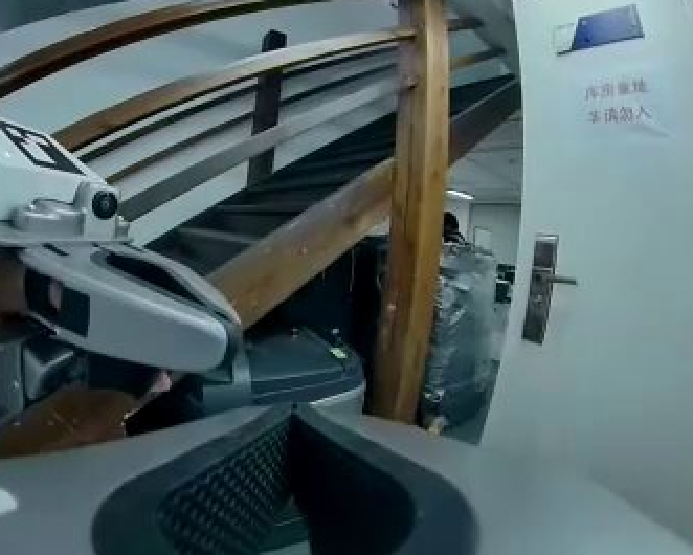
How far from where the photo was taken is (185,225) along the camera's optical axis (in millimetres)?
1858

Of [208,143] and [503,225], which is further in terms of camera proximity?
[503,225]

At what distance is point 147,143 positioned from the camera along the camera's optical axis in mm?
1671

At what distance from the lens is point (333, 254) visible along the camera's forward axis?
109.3 centimetres

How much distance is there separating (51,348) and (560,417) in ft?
4.012

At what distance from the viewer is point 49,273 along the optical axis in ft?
0.335

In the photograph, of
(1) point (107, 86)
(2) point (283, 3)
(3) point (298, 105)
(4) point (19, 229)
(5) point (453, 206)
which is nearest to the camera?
(4) point (19, 229)

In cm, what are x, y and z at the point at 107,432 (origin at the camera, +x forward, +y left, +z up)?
(65.2, 61.0, -42.2)

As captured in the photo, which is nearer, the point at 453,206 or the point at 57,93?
the point at 57,93

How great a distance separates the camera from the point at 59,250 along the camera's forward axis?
0.116 m

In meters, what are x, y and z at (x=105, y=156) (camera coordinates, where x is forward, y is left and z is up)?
(1.509, 1.451, 0.730)

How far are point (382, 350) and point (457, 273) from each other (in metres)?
0.650

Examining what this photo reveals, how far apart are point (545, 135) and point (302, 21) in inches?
96.66

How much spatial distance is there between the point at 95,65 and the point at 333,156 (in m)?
1.752

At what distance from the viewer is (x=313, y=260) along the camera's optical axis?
1.039 metres

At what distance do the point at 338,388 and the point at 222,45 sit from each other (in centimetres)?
248.1

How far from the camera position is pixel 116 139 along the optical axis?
1507 millimetres

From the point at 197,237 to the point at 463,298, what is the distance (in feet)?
4.797

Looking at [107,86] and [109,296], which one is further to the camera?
[107,86]

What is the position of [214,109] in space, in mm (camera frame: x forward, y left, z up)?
(1937, 919, 1191)

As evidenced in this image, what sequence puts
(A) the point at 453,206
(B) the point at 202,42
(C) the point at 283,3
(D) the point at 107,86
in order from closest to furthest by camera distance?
(C) the point at 283,3
(D) the point at 107,86
(B) the point at 202,42
(A) the point at 453,206

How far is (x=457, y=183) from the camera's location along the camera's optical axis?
4.803m

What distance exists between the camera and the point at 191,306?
125 mm
